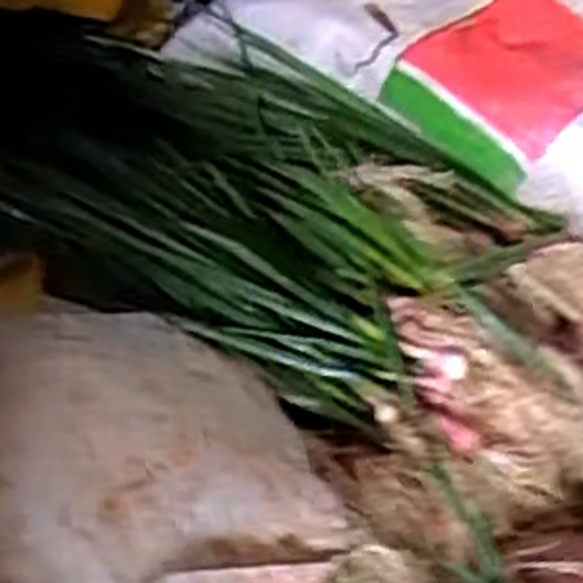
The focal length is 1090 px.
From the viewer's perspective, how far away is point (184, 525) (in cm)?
55.4

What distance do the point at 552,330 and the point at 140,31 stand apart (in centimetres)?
55.4

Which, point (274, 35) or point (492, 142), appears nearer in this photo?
point (492, 142)

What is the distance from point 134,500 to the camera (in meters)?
0.561

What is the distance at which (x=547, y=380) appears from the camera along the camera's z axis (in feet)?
2.223

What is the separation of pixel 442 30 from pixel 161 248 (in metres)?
0.324

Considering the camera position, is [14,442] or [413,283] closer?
[14,442]

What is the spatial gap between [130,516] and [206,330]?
162mm

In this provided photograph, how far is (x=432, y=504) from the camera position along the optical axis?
2.104 ft

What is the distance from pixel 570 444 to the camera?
0.671 m

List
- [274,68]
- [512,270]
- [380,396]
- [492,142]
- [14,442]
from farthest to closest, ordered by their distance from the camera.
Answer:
[274,68] → [492,142] → [512,270] → [380,396] → [14,442]

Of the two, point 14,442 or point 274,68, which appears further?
point 274,68

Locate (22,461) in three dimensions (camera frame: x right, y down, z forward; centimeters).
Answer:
(-13.9, 8.8, 58.6)

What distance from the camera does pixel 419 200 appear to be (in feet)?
2.602

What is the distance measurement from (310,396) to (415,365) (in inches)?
2.68

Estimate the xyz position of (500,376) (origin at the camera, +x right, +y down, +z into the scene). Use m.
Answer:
(0.128, 0.052, 0.666)

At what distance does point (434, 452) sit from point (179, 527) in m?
0.169

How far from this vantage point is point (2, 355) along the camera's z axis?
2.117ft

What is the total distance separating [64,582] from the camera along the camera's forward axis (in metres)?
0.525

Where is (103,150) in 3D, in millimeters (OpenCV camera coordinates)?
(-145, -109, 846)

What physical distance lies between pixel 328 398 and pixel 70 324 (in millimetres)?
161

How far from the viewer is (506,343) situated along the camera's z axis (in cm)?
68.4

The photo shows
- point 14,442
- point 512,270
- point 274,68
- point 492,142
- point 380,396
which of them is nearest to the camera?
point 14,442
